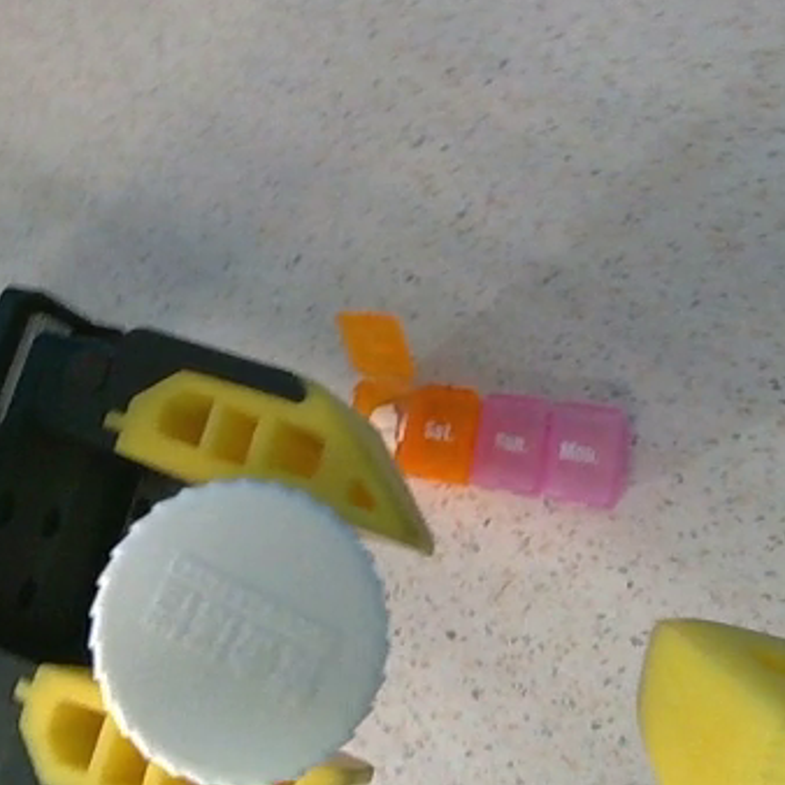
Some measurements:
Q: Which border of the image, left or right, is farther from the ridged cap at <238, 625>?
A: right
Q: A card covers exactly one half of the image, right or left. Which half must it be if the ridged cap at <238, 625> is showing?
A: right
